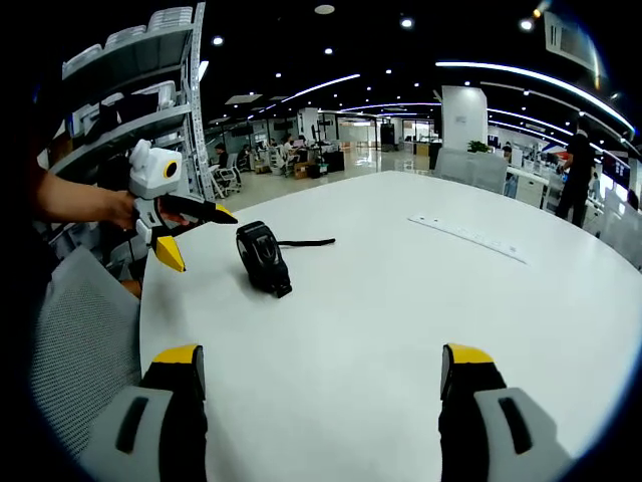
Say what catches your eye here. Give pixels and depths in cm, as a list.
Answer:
- tape measure (263, 256): 26.7 cm

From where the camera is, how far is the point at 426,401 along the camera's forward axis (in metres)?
0.14

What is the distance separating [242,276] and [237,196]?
156.51 inches

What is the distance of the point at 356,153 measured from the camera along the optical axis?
525.2cm

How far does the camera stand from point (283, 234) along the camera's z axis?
17.61 inches

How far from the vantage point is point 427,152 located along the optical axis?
4876 mm

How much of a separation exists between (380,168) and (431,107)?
9.897 ft

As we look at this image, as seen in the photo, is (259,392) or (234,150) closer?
(259,392)

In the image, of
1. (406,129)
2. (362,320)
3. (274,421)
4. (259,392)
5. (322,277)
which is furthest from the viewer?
(406,129)

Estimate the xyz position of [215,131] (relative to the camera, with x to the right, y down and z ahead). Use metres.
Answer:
(-3.252, -3.459, 4.996)

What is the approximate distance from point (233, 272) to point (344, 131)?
6117 millimetres

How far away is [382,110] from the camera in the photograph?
16.992 feet

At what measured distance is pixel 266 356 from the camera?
195 mm

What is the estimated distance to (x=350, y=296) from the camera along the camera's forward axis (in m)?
0.27

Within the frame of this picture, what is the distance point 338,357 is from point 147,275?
0.43 metres

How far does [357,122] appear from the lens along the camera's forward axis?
17.508 feet

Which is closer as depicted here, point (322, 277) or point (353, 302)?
point (353, 302)

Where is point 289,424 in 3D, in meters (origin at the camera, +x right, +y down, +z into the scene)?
(-0.030, 0.148, 0.130)
